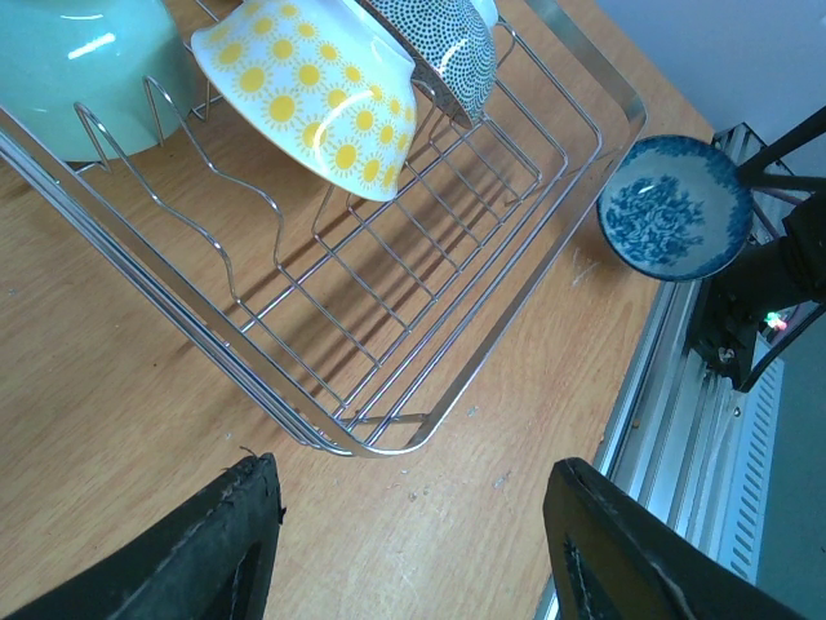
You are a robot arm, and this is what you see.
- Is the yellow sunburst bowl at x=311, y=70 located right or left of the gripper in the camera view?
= left
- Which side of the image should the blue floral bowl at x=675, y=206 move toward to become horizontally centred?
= left
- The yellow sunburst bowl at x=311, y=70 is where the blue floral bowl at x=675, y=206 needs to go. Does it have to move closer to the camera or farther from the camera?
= closer
